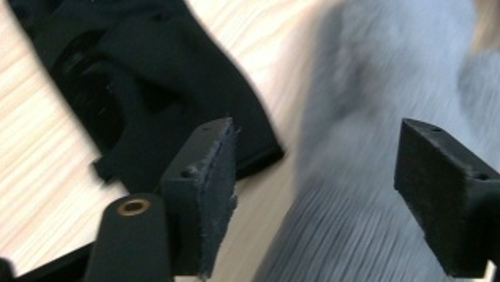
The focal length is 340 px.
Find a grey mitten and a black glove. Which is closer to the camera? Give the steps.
Grey mitten: at (350, 262), depth ≈ 11.8 cm
Black glove: at (144, 76), depth ≈ 19.3 cm
Comparison: 11.8 < 19.3
Answer: grey mitten
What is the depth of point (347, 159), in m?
0.14
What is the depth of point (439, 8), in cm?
18.9
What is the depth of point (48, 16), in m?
0.21
